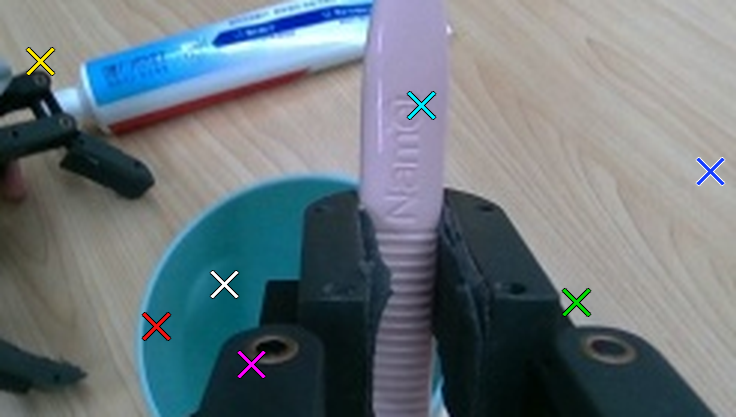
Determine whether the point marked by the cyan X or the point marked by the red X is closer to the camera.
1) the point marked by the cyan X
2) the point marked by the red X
1)
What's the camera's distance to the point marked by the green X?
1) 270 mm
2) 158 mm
1)
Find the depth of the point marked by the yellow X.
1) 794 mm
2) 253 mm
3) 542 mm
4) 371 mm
4)
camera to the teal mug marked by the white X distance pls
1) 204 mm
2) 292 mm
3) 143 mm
1)
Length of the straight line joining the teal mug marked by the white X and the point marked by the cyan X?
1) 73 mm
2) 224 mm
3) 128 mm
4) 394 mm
3)
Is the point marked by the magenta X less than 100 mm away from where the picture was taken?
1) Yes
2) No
1)
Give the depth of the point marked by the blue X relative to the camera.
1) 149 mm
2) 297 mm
2)
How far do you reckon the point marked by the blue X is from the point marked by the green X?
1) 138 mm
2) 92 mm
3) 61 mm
2)
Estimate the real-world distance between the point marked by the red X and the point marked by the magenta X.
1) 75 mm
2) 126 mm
2)
